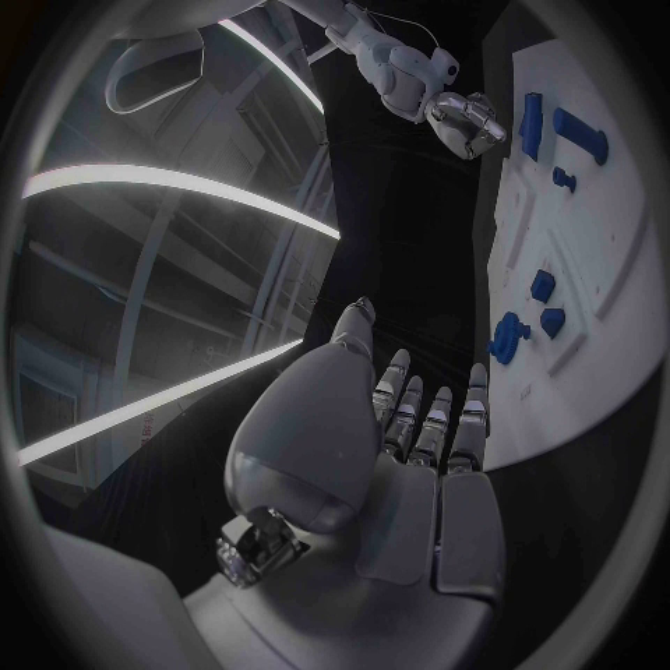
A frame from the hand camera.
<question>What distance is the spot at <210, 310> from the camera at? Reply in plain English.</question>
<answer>Roughly 2.11 meters.</answer>
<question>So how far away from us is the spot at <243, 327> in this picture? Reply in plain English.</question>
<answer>The depth is 2.58 meters.</answer>
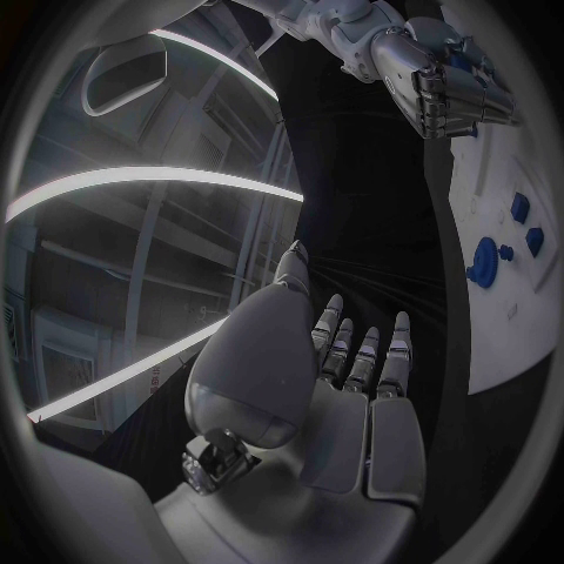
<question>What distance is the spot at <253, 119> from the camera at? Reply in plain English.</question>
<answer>Roughly 2.63 meters.</answer>
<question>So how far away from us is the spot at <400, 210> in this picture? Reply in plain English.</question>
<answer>The depth is 1.03 meters.</answer>
